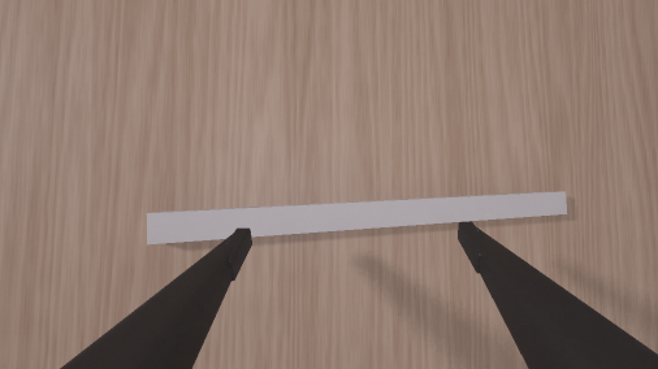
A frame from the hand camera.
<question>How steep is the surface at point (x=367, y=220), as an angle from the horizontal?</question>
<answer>About 0°</answer>
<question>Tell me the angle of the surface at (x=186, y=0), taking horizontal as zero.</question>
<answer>About 0°</answer>
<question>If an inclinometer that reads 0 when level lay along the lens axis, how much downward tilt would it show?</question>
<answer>About 80°</answer>
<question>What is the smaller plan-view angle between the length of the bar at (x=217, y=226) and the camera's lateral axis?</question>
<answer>About 2°</answer>
